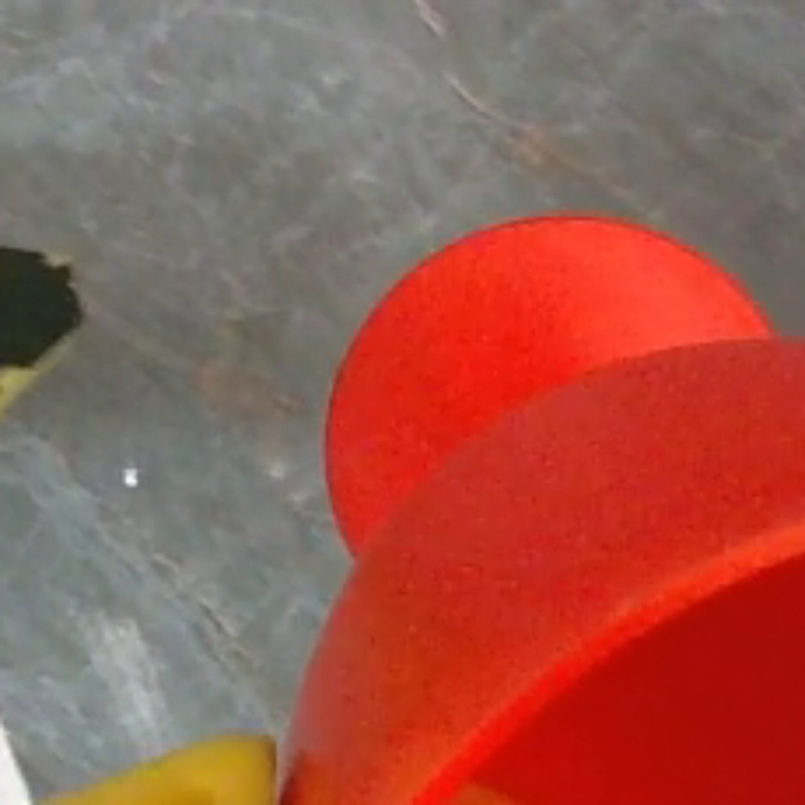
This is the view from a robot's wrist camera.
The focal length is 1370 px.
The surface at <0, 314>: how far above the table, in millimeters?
114 millimeters
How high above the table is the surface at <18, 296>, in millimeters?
113 millimeters
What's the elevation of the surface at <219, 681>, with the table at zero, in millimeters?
0 millimeters
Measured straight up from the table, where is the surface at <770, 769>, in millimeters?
204 millimeters
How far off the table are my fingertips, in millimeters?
245 millimeters
